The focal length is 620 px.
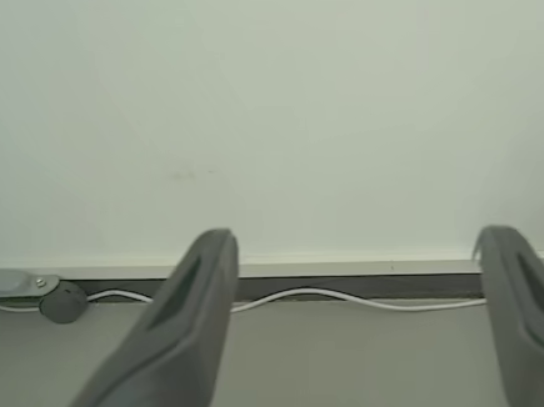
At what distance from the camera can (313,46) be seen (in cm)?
61.9

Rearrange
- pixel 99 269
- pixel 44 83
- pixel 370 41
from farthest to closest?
pixel 99 269 > pixel 44 83 > pixel 370 41

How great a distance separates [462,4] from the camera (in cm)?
56.0

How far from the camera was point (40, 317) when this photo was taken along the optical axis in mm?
875

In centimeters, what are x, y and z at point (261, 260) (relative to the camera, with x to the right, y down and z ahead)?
(-1.1, 7.2, 79.0)

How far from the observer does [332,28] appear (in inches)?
23.72

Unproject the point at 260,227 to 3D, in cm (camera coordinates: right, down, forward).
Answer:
(-1.2, 3.0, 76.1)

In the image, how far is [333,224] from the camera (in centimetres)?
73.5

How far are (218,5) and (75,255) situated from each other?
1.340 feet

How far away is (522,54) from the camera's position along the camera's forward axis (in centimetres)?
57.3

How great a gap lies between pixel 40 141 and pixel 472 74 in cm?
49.9

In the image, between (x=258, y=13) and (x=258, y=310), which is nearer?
(x=258, y=13)

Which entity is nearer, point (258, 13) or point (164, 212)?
point (258, 13)

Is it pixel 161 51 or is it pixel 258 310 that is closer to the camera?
pixel 161 51

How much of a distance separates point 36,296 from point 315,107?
18.52 inches

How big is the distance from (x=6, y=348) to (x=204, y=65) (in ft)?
1.52

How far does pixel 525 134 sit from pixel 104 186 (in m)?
0.49

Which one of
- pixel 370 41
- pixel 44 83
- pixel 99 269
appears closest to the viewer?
pixel 370 41

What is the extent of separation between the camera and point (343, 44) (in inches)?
24.02

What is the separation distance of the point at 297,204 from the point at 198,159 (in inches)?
4.93

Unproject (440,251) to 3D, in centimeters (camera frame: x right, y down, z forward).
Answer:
(20.1, 5.7, 72.0)

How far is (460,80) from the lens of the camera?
602 millimetres

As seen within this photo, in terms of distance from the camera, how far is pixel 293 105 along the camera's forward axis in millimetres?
660
